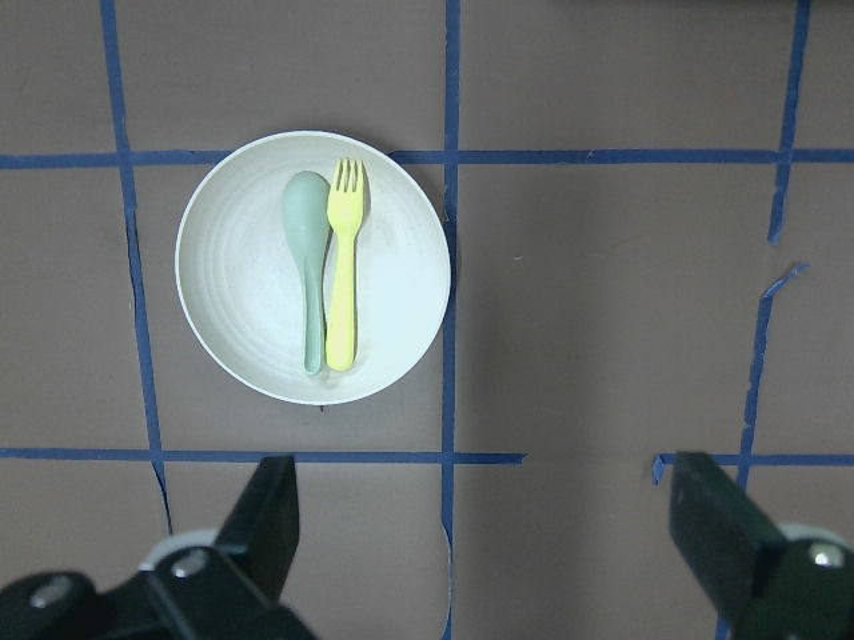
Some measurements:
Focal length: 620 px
fingertip aim correction toward the fork (m) ... 0.088 left, 0.012 up
end effector lateral offset to the plate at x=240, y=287 (m) ... 0.168 left
the fork z-depth (m) ... 0.459
forward reach from the gripper tips to the plate (m) ... 0.317
